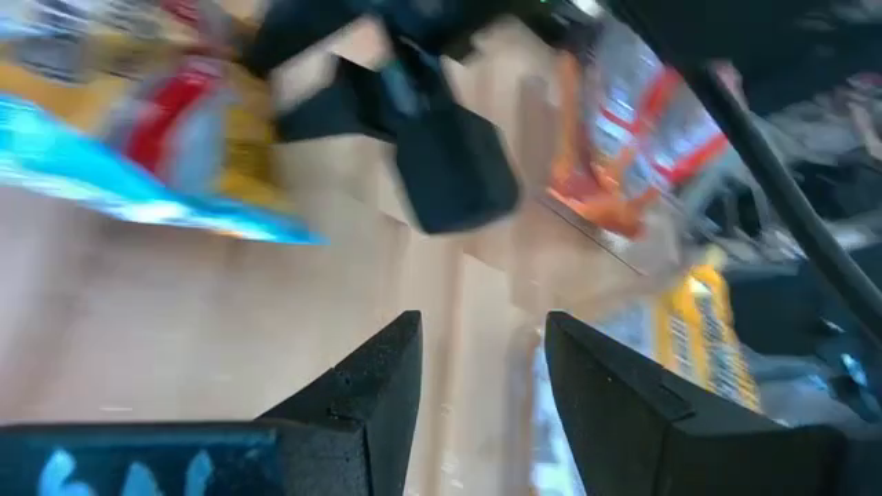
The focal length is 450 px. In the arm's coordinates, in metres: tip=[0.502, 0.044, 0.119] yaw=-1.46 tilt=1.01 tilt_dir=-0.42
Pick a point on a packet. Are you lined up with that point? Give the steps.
Packet: at (135, 112)
Where the gripper would land, going straight down: (298, 394)
Offset right in the image ≈ -0.086 m
Offset up in the image ≈ 0.079 m
Image right, in the arm's axes = (cos(yaw), sin(yaw)) = (cos(-1.46), sin(-1.46)) = (0.111, -0.994)
Image up, in the arm's axes = (-sin(yaw), cos(yaw)) = (0.994, 0.111)
Move = offset right * image right + offset up * image up = -0.086 * (0.111, -0.994) + 0.079 * (0.994, 0.111) = (0.069, 0.094) m
Goal = tip + move = (0.502, 0.044) + (0.069, 0.094) = (0.571, 0.138) m
Length of the move = sqrt(0.069^2 + 0.094^2) = 0.117 m
Lined up (within 0.02 m)? 0.117 >= 0.02, so no
